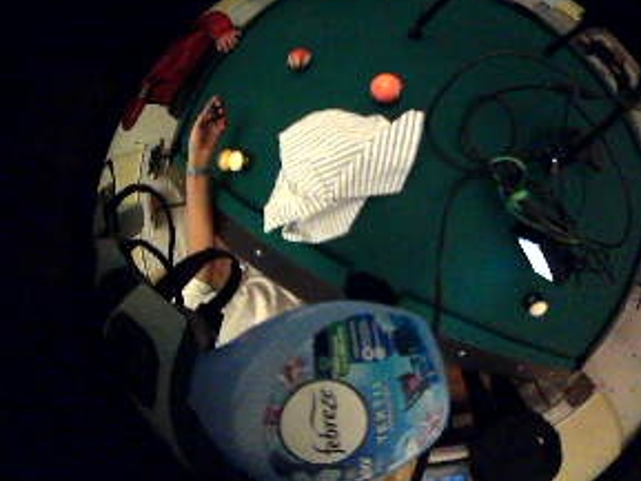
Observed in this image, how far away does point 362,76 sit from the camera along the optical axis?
28.4cm

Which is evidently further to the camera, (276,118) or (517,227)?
(276,118)

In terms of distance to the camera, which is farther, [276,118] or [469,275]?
[276,118]

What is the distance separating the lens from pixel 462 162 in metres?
0.240

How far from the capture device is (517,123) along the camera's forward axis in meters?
0.146

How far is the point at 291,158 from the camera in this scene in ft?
1.210

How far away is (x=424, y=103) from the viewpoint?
0.794 feet

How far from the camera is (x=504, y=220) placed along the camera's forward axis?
0.215 m

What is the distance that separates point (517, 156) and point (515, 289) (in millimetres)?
297

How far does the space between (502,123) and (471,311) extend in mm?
422

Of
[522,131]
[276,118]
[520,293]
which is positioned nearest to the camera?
[522,131]

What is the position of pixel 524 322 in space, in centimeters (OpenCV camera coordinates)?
(47.8, 22.7, 21.0)

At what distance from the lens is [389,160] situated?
26.2 cm

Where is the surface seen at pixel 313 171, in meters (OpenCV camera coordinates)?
(-0.018, -0.133, 0.345)

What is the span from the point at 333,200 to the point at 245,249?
1.162ft

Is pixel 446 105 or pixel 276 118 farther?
pixel 276 118

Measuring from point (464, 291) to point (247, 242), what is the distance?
58.4cm

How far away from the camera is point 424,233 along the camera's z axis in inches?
11.95

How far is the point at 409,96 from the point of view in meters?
0.253

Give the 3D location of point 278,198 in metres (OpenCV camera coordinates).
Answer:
(-0.098, -0.091, 0.402)

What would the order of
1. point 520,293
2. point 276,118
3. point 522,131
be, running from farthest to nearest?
point 276,118 > point 520,293 > point 522,131

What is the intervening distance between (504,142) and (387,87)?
0.253 m

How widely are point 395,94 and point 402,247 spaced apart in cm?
30.2
